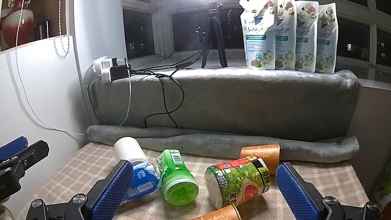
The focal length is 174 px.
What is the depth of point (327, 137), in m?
0.372
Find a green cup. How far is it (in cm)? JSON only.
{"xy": [177, 179], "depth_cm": 27.6}
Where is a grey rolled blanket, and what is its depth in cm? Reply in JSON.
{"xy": [230, 142], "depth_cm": 40.2}
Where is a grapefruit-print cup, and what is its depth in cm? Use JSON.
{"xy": [237, 182], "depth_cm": 24.8}
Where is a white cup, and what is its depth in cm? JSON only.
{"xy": [128, 148], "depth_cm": 36.0}
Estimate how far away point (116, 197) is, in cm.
8.1
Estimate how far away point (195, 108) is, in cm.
43.3
